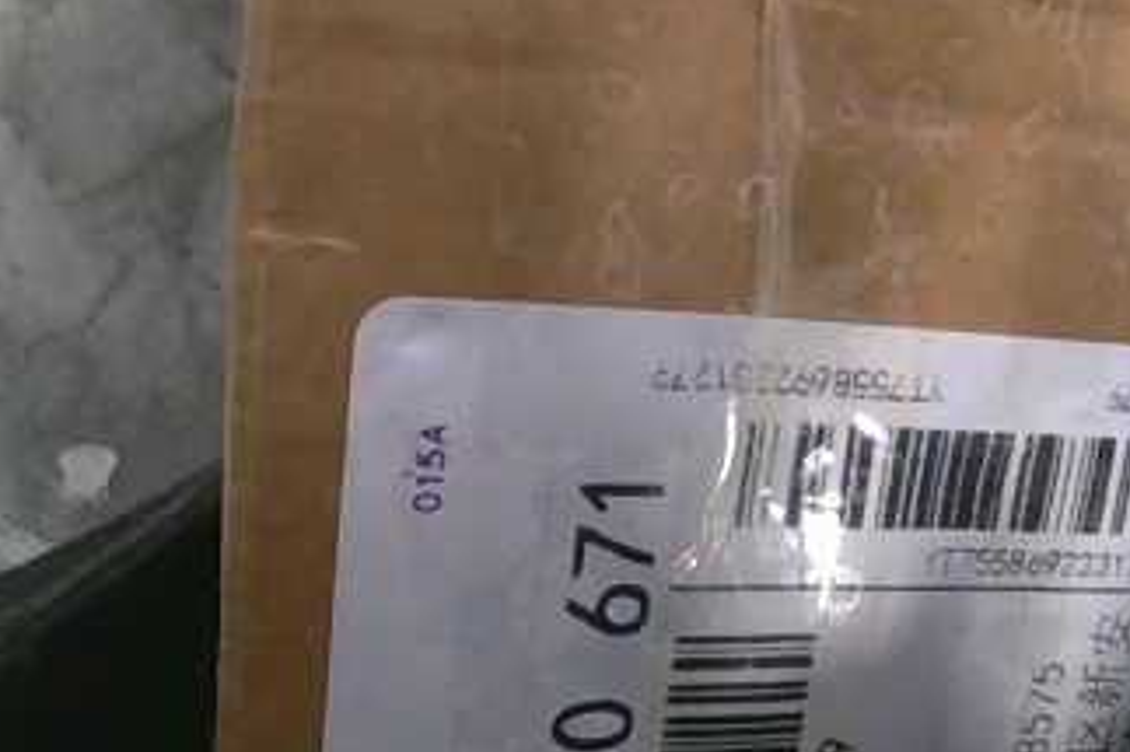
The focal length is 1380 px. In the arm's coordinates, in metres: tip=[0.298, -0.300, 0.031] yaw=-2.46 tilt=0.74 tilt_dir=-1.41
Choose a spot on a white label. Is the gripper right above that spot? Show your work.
White label: at (760, 739)
Going straight down, the gripper lands at: (665, 489)
Offset right in the picture: about -0.014 m (measured in the arm's xy plane; from this camera angle, the point appears right of the landing spot)
Offset up in the picture: about 0.001 m
Picture right, in the arm's axes = (cos(yaw), sin(yaw)) = (cos(-2.46), sin(-2.46)) = (-0.777, -0.630)
Picture up, in the arm's axes = (-sin(yaw), cos(yaw)) = (0.630, -0.777)
Move = offset right * picture right + offset up * picture up = -0.014 * (-0.777, -0.630) + 0.001 * (0.630, -0.777) = (0.012, 0.008) m
Target = tip + move = (0.298, -0.300) + (0.012, 0.008) = (0.310, -0.292) m
Distance to move = sqrt(0.012^2 + 0.008^2) = 0.014 m
Lined up (within 0.02 m)? 0.014 < 0.02, so yes
